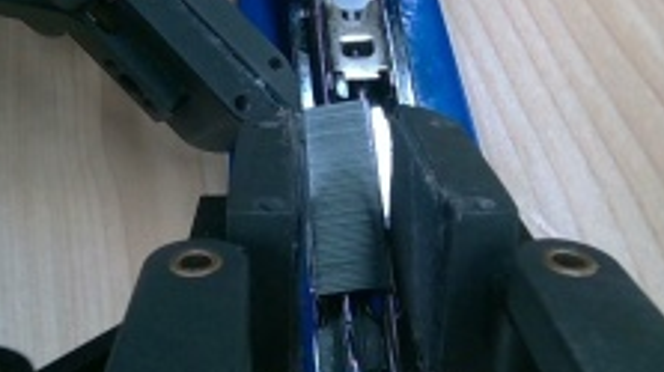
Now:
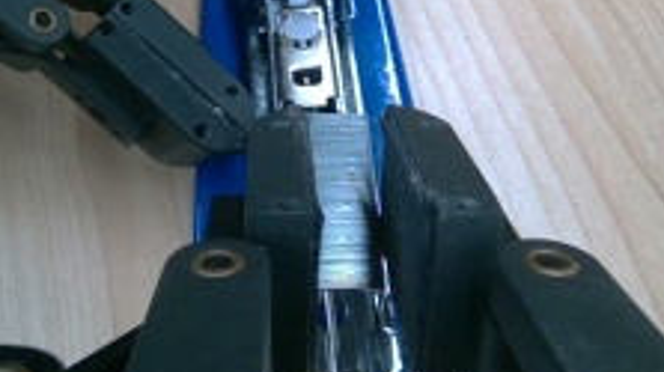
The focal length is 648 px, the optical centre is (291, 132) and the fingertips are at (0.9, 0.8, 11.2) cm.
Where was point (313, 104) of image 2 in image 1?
[363, 77]
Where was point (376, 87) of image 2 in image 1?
[424, 74]
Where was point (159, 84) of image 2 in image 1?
[198, 50]
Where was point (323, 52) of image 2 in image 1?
[373, 25]
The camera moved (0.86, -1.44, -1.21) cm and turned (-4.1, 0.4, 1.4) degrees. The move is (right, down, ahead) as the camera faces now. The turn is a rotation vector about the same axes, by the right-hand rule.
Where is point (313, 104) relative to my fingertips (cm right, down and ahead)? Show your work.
Same point in image 1: (363, 77)
Lens distortion: small
With the camera's turn undone = (363, 77) rotated by (4.1, -0.4, -1.4) degrees = (357, 28)
Parallax in y = 28 − 104 = -76 px
Pixels from centre = 28 − 132 = -104 px
Depth = (focal length × move down − pixels from centre × move ahead) / parallax = (648 × (-1.44) − (-104) × (-1.21)) / (-76) = (-933.12 − 125.84) / (-76) = -1058.96 / (-76) = 13.9 cm
Right of the camera = (x − centre x) × depth / focal length = (313 − 291) × 13.9 / 648 = 0.5 cm
Down from the camera = (y − centre y) × depth / focal length = (104 − 132) × 13.9 / 648 = -0.6 cm
Offset = (right, down, depth) − fingertips = (0.5, -0.6, 13.9) − (0.9, 0.8, 11.2) = (-0.4, -1.4, 2.7) cm
Between the fingers? no
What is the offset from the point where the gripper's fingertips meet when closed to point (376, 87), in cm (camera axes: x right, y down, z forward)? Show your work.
Same point in image 1: (424, 74)
Lens distortion: small
With the camera's turn undone = (424, 74) rotated by (4.1, -0.4, -1.4) degrees = (418, 24)
Parallax in y = 24 − 87 = -63 px
Pixels from centre = 24 − 132 = -108 px
Depth = (focal length × move down − pixels from centre × move ahead) / parallax = (648 × (-1.44) − (-108) × (-1.21)) / (-63) = (-933.12 − 130.68) / (-63) = -1063.8 / (-63) = 16.9 cm
Right of the camera = (x − centre x) × depth / focal length = (376 − 291) × 16.9 / 648 = 2.2 cm
Down from the camera = (y − centre y) × depth / focal length = (87 − 132) × 16.9 / 648 = -1.2 cm
Offset = (right, down, depth) − fingertips = (2.2, -1.2, 16.9) − (0.9, 0.8, 11.2) = (1.3, -2.0, 5.7) cm
Between the fingers? no
